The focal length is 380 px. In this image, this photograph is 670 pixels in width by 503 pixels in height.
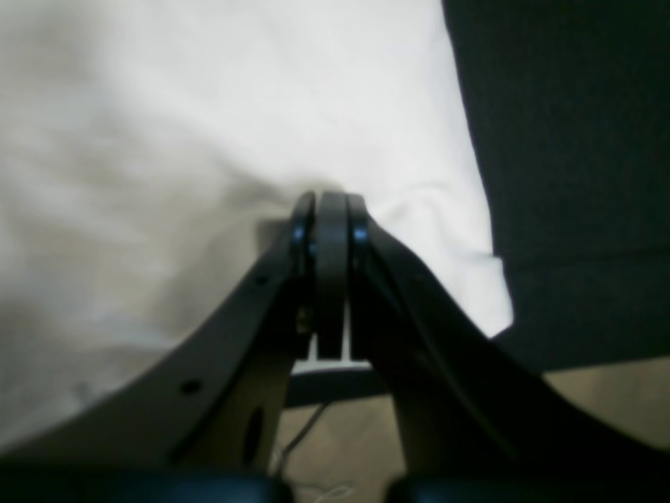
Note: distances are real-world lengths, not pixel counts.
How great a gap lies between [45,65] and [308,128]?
0.297 feet

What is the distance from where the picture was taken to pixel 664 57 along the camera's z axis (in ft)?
0.493

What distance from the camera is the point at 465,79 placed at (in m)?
0.149

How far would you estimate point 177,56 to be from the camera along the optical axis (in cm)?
13.8

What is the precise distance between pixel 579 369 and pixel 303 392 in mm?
140

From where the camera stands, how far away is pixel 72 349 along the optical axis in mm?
147

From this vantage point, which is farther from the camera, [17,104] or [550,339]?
[550,339]

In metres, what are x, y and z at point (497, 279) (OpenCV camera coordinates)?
(0.072, 0.013, 0.169)

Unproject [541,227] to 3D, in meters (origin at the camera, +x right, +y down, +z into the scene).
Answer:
(0.090, -0.010, 0.165)

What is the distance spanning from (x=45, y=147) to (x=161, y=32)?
0.057 m

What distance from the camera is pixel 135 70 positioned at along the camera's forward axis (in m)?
0.134

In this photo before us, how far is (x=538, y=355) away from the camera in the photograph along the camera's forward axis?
18.2 cm

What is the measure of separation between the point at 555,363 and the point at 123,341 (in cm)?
19.4

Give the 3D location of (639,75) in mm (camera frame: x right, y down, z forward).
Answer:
(123, -71, 151)

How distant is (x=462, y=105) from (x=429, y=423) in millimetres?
125

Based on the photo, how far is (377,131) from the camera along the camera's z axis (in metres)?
0.148

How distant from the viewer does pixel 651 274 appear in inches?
6.82

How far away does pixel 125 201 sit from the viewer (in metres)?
0.139

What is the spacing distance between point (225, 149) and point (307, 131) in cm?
3.1
